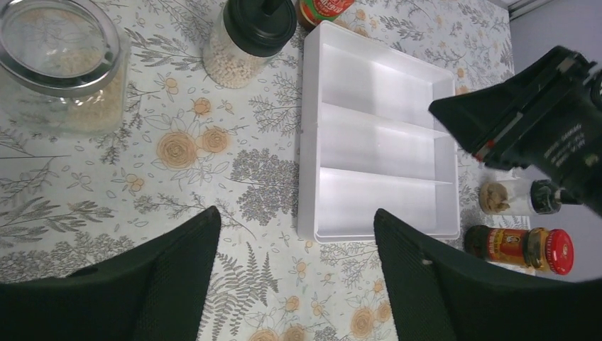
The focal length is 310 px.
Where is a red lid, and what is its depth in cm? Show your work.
Pixel: (559, 244)
Endpoints: (559, 229), (559, 273)
Size in the image = 273 - 229 = 44 px
True size ≈ 6.3 cm
Depth = focal length * true size / size in the image = 310 * 6.3 / 44 = 44.4 cm
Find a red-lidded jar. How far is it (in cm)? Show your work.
Pixel: (538, 249)
Endpoints: (516, 264), (522, 230)
Size in the image = sqrt((522 - 516)^2 + (264 - 230)^2) = 35 px
True size ≈ 5.4 cm
Depth = focal length * true size / size in the image = 310 * 5.4 / 35 = 47.8 cm
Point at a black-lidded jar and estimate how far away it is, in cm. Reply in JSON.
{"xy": [255, 24], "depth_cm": 25.5}
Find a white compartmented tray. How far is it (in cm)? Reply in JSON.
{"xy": [379, 163], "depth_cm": 45.8}
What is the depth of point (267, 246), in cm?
35.7
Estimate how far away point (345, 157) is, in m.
0.43
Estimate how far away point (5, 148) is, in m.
0.25
